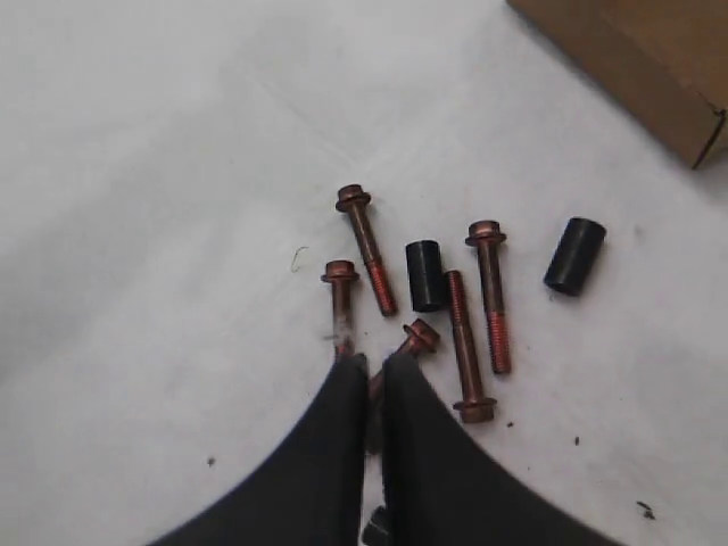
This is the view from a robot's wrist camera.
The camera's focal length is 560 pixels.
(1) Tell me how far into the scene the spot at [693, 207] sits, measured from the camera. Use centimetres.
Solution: 26.2 centimetres
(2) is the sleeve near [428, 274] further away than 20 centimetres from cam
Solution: yes
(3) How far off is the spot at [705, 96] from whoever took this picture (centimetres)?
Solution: 23.1 centimetres
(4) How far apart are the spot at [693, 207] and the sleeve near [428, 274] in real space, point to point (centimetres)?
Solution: 12.6 centimetres
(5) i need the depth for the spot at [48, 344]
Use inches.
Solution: 13.5 inches
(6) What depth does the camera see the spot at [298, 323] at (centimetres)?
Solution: 30.1 centimetres
